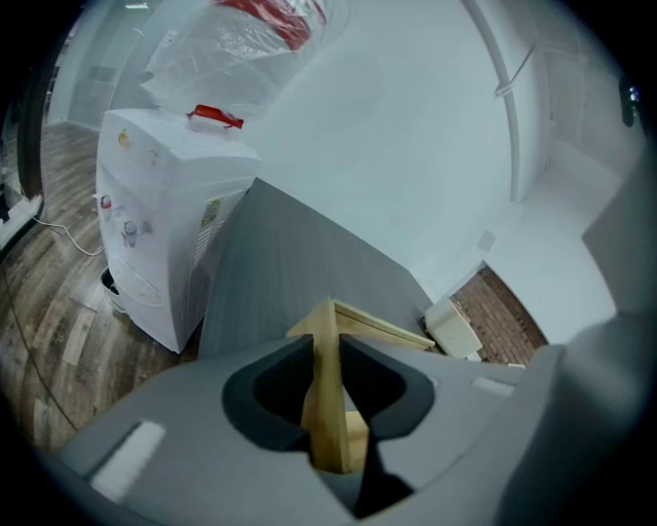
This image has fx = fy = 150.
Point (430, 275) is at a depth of one hundred twenty-eight centimetres.
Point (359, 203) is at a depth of sixty-three centimetres.
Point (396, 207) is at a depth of sixty-nine centimetres.
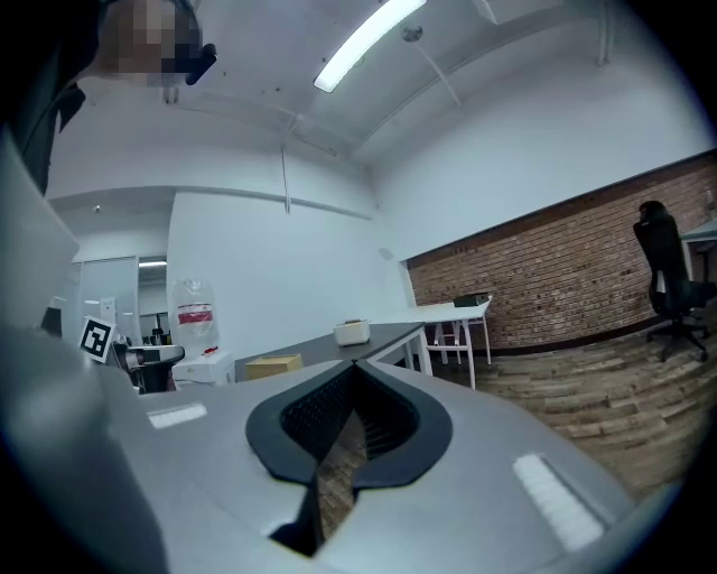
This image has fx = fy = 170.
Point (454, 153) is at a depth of one hundred forty-three centimetres.
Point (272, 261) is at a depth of one hundred twenty-eight centimetres.
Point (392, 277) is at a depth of two hundred fourteen centimetres.
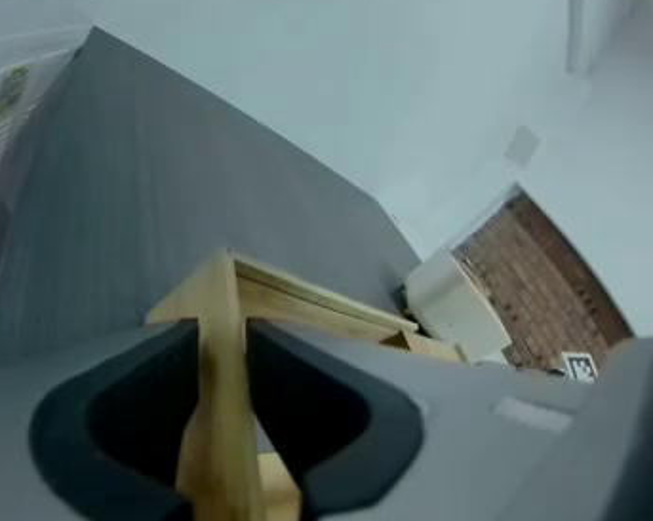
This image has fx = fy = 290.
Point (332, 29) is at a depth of fifty-two centimetres.
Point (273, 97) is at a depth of fifty-nine centimetres.
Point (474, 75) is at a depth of ninety centimetres.
